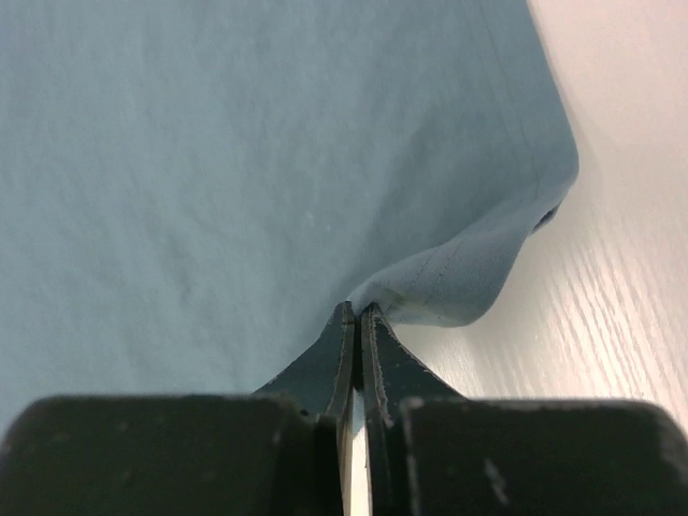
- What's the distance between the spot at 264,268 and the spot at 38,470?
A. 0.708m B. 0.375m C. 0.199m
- C
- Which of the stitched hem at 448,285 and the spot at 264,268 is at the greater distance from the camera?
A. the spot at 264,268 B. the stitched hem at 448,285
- A
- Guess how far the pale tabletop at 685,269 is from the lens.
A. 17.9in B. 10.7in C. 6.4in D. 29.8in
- C
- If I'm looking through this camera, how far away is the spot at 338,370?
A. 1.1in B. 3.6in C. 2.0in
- B
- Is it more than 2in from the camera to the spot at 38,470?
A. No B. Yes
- A
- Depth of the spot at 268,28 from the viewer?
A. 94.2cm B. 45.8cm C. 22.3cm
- C
